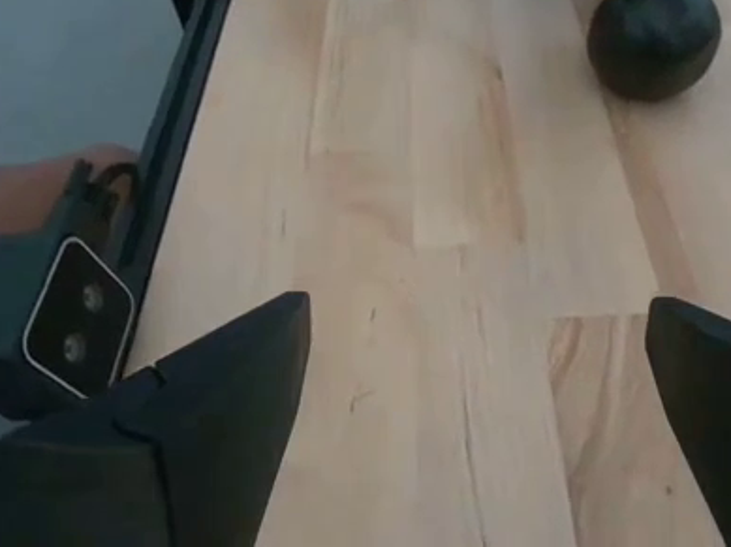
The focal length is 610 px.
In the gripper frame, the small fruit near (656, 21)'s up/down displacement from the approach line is 4.1 cm up.
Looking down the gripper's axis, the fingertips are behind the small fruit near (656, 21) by 17.8 cm.
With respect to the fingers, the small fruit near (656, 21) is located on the right.
